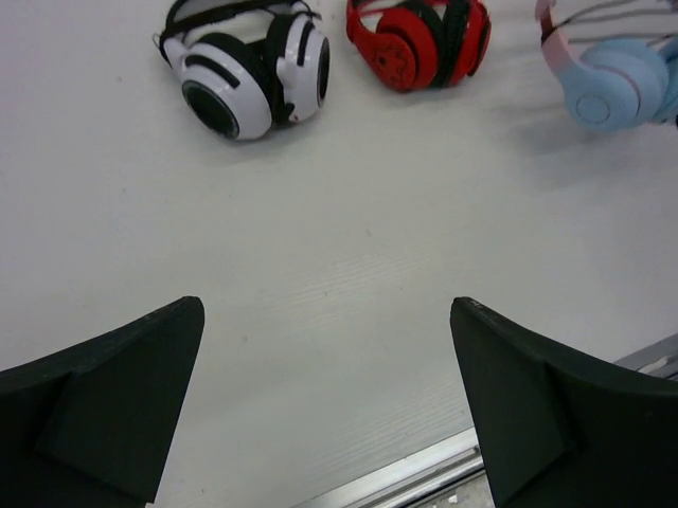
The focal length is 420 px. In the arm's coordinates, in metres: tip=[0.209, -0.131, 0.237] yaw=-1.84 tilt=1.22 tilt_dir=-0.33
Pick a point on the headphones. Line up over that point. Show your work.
Headphones: pixel (415, 52)
Where the gripper would land: (298, 363)
Gap right in the picture ≈ 0.106 m
Gap up in the picture ≈ 0.302 m
Picture right, in the arm's axes = (cos(yaw), sin(yaw)) = (cos(-1.84), sin(-1.84)) = (-0.266, -0.964)
Picture up, in the arm's axes = (-sin(yaw), cos(yaw)) = (0.964, -0.266)
Move = gap right × picture right + gap up × picture up = 0.106 × (-0.266, -0.964) + 0.302 × (0.964, -0.266) = (0.263, -0.183) m
New position = tip + move = (0.209, -0.131) + (0.263, -0.183) = (0.472, -0.314) m
Distance to move = √(0.263² + (-0.183)²) = 0.320 m
Lined up before the move (within 0.02 m)? 0.320 ≥ 0.02, so no
